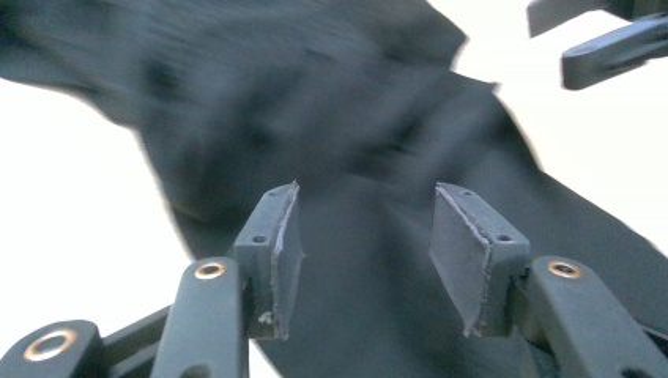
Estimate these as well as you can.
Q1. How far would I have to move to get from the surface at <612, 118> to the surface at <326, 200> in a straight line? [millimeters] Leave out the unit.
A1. 260

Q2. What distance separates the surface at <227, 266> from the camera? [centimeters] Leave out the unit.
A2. 6.9

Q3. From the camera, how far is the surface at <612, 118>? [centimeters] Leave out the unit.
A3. 28.5

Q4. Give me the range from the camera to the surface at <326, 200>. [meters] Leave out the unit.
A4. 0.205

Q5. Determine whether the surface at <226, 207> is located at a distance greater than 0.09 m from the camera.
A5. Yes

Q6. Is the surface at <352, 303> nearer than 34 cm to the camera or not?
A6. Yes

